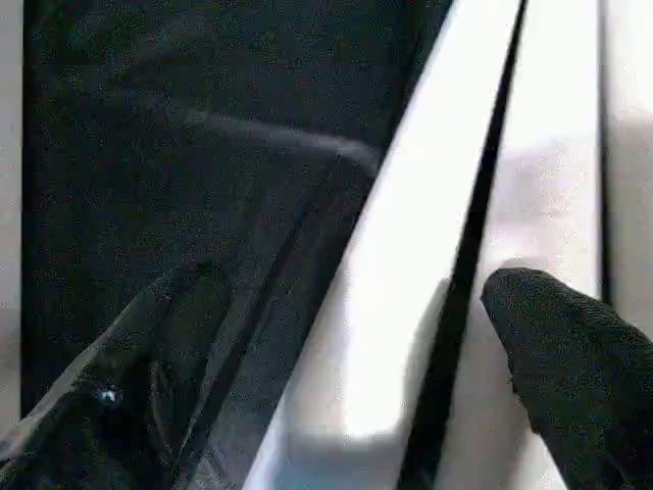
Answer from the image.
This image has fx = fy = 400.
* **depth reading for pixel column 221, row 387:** 156 millimetres
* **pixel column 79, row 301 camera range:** 175 millimetres
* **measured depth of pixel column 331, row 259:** 175 millimetres
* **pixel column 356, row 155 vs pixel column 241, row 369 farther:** pixel column 356, row 155
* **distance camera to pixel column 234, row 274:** 176 millimetres
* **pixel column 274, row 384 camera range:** 155 millimetres
